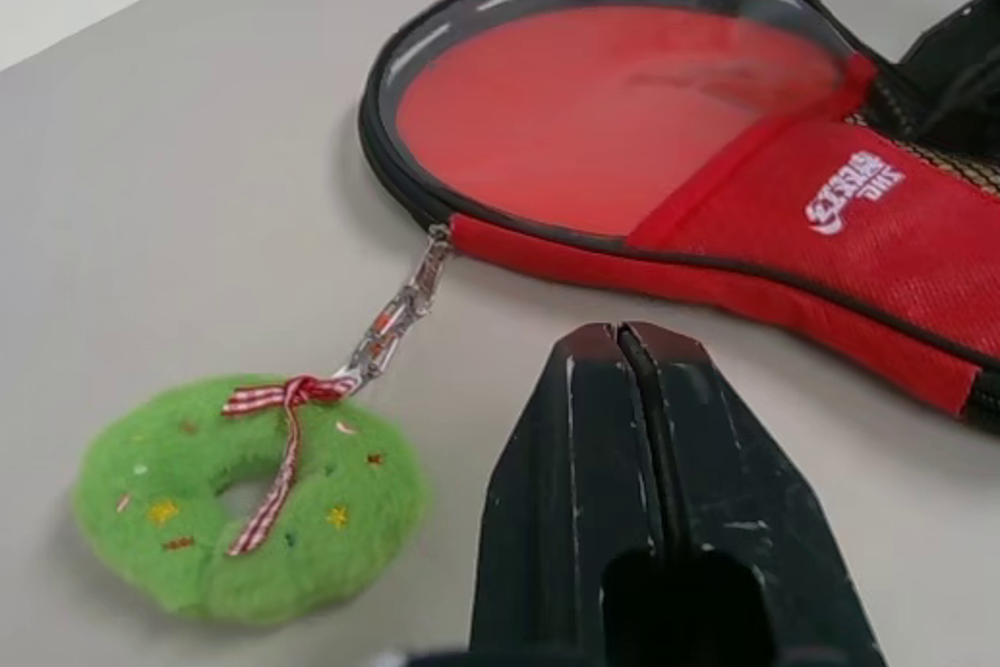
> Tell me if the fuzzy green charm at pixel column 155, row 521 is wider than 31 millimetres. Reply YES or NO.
YES
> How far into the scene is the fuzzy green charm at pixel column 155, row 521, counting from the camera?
The distance from the camera to the fuzzy green charm at pixel column 155, row 521 is 6.2 inches.
